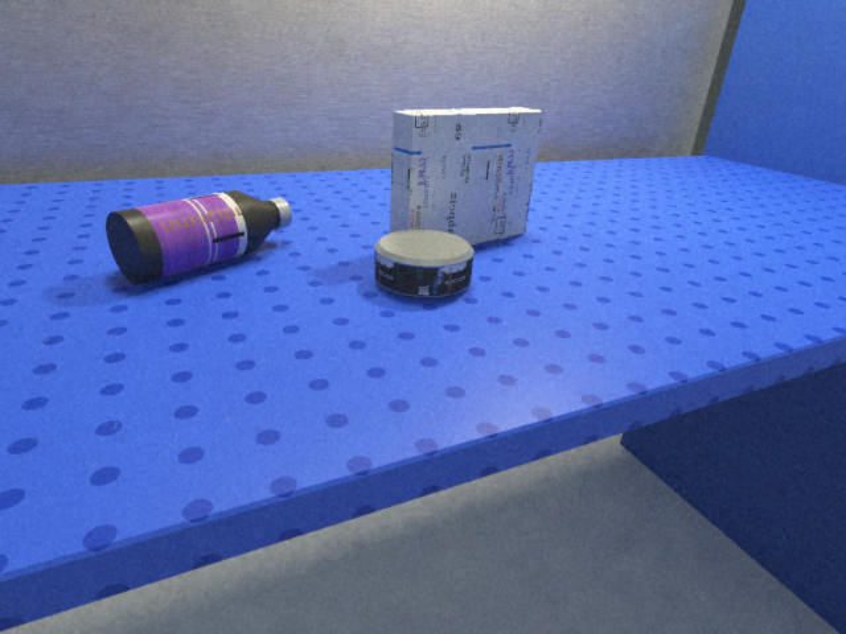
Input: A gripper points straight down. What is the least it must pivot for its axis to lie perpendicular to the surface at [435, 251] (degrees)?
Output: 0°
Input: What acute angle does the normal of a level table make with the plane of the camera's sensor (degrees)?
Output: 27°
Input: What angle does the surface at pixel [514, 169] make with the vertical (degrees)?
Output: 0°
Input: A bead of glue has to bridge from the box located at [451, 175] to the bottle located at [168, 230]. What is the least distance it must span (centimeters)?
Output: 9.7cm
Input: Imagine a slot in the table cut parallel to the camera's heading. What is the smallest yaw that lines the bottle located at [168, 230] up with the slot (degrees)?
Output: 37°
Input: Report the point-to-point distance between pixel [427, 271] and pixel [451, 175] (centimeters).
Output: 13.5cm
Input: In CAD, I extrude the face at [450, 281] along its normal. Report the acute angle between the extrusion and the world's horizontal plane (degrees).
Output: 0°
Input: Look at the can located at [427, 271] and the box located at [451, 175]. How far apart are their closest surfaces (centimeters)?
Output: 1.2cm
